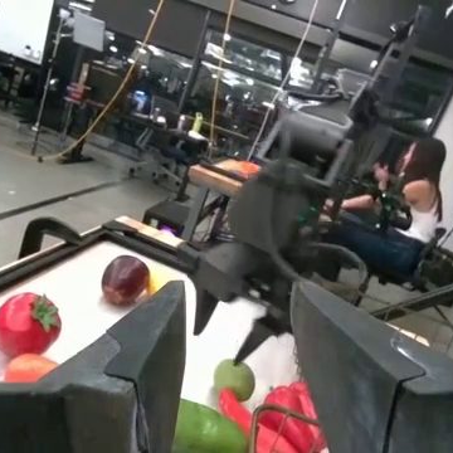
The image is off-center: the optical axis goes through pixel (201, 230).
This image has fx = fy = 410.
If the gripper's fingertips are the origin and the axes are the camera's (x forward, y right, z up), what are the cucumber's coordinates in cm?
[26.8, -0.5, -17.0]

